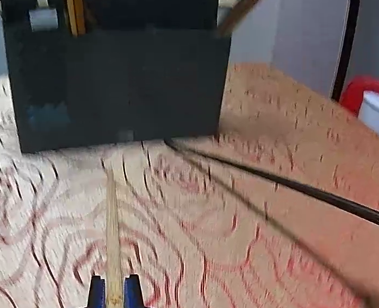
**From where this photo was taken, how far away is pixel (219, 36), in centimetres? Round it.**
31 cm

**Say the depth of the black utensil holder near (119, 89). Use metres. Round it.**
0.30 m

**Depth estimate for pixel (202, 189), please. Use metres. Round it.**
0.28 m

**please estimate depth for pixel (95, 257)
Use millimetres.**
203 mm

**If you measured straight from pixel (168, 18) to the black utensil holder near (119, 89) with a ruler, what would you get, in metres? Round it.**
0.09 m

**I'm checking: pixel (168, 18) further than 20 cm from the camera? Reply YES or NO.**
YES

